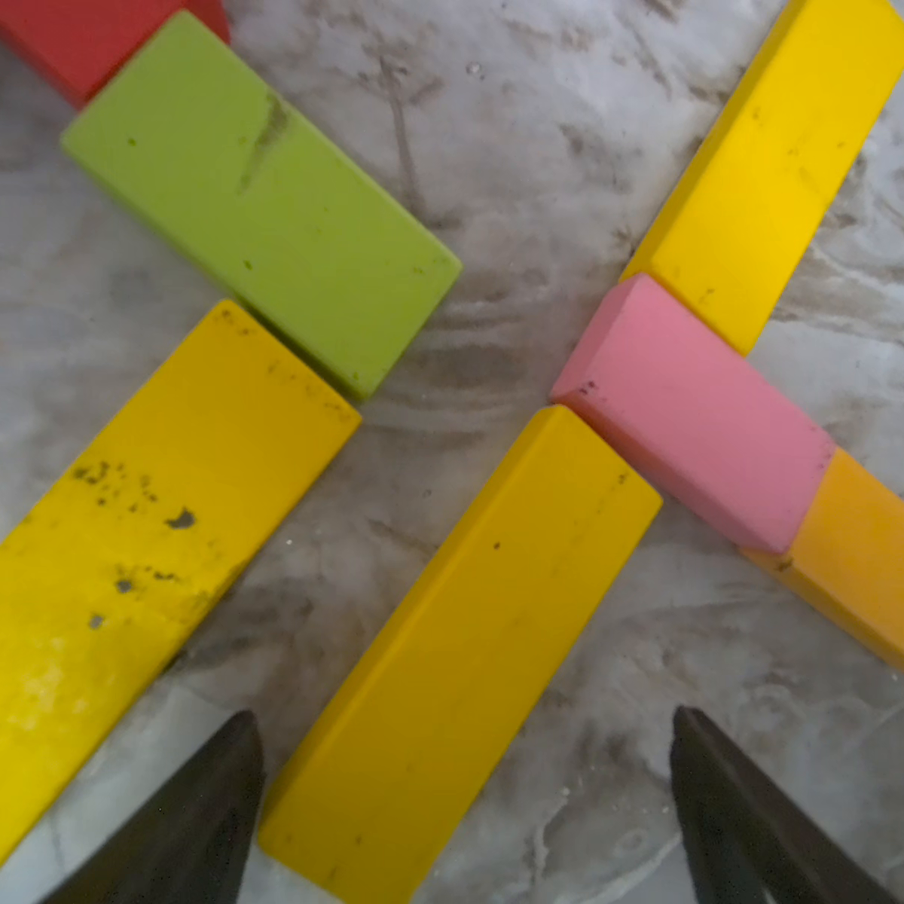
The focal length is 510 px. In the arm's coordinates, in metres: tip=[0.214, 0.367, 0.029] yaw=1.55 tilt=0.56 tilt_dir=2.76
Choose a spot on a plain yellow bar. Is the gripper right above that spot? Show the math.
Plain yellow bar: pixel (460, 652)
Where the gripper would land: (473, 738)
Offset right in the picture ≈ -0.003 m
Offset up in the picture ≈ 0.015 m
Picture right, in the arm's axes = (cos(yaw), sin(yaw)) = (cos(1.55), sin(1.55)) = (0.021, 1.000)
Picture up, in the arm's axes = (-sin(yaw), cos(yaw)) = (-1.000, 0.021)
Move = offset right × picture right + offset up × picture up = -0.003 × (0.021, 1.000) + 0.015 × (-1.000, 0.021) = (-0.015, -0.003) m
New position = tip + move = (0.214, 0.367) + (-0.015, -0.003) = (0.199, 0.364) m
Length of the move = √((-0.015)² + (-0.003)²) = 0.015 m
Lined up (within 0.02 m)? 0.015 < 0.02, so yes
